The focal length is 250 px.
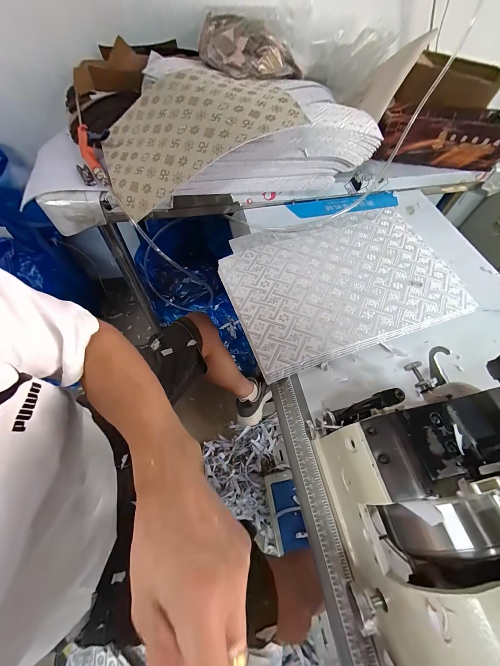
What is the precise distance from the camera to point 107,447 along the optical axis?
40.4 cm

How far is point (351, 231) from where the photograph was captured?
0.55 m

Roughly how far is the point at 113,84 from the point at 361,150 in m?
0.59

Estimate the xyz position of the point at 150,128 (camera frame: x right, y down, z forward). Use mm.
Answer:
(-207, -426, 519)

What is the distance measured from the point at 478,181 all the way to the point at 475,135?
132 millimetres

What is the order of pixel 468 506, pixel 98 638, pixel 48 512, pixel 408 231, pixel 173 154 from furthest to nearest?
pixel 408 231 → pixel 173 154 → pixel 98 638 → pixel 48 512 → pixel 468 506

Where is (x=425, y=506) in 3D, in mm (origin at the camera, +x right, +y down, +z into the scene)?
(146, 144, 208)

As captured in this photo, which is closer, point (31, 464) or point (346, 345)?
point (31, 464)

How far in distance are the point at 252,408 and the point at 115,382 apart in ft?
2.31

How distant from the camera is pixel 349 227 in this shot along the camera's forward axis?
1.828 feet

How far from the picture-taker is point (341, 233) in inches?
21.29

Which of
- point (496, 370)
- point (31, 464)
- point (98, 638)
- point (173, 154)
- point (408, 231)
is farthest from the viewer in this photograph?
point (408, 231)

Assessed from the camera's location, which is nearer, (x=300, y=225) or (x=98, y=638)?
(x=98, y=638)

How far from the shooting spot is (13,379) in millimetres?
207

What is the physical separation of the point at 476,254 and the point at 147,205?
701 millimetres

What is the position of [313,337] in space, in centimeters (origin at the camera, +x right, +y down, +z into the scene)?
(10.5, 0.7, 41.5)

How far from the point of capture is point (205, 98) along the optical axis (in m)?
0.48

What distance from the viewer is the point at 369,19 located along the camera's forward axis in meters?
0.75

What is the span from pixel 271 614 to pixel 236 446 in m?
0.59

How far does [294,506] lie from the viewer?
829mm

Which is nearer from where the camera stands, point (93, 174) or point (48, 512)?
point (48, 512)

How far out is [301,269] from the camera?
493 mm

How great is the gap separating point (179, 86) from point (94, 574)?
0.85 m
